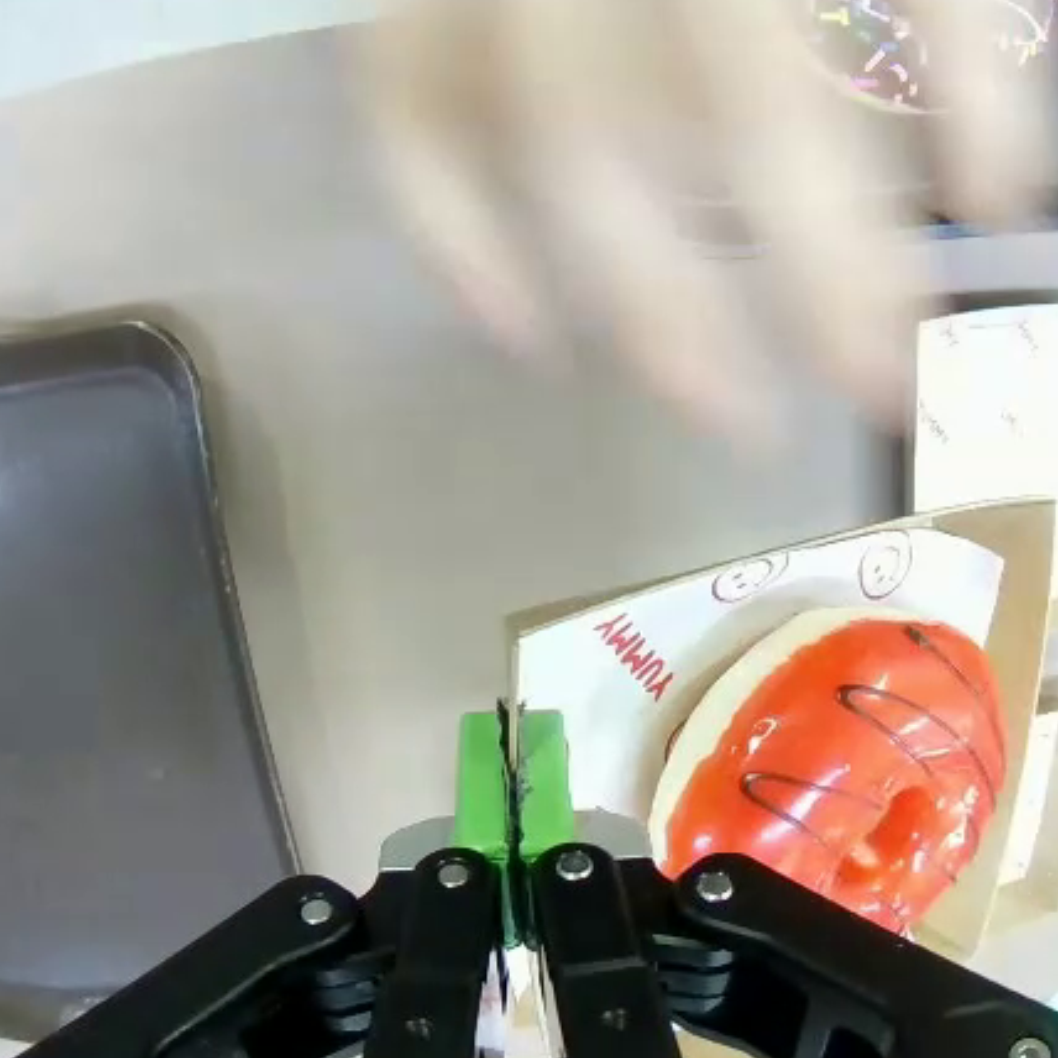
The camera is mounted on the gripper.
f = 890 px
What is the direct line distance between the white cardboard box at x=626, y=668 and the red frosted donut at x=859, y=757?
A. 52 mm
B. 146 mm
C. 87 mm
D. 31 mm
A
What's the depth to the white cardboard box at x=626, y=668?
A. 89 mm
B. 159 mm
B
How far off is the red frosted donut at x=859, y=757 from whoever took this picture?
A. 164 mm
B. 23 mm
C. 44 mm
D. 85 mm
A
